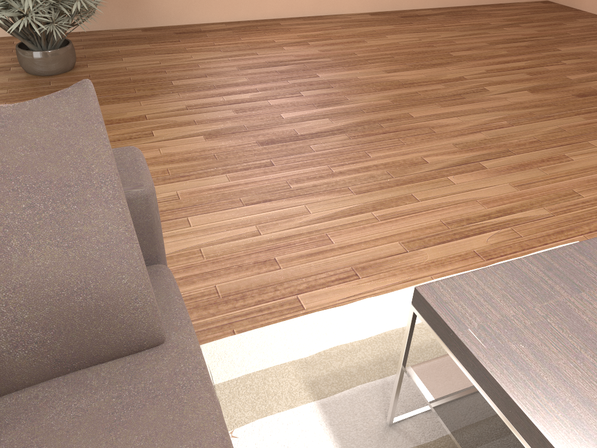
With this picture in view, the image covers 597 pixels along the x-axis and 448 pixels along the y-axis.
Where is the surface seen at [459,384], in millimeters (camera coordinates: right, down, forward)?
(432, 431, 1387)

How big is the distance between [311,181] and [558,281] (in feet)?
5.38

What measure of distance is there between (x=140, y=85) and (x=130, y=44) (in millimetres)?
1093

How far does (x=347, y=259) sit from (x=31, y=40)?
125 inches

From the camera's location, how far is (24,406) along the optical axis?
3.08 ft

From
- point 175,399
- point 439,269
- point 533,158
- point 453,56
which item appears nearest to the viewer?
point 175,399

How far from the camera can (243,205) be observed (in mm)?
2578

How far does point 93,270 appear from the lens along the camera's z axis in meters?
0.97

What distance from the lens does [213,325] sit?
6.25ft

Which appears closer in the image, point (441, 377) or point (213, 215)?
point (441, 377)

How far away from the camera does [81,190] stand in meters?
1.01

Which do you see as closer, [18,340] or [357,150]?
[18,340]

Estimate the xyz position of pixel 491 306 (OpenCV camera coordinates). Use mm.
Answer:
(456, 195, 1219)

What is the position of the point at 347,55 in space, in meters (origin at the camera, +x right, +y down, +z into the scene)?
(0.44, -1.53, 4.68)

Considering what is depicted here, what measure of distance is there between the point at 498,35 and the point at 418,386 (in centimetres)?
499

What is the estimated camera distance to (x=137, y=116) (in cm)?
342

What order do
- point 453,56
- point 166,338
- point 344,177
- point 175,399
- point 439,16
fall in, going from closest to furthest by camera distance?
point 175,399 < point 166,338 < point 344,177 < point 453,56 < point 439,16

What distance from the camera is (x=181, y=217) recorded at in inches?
97.3

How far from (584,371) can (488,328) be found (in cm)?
20

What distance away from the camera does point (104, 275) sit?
0.98 meters

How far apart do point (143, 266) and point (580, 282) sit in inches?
41.6

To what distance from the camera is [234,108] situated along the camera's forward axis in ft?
11.8

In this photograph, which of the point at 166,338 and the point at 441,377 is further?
the point at 441,377
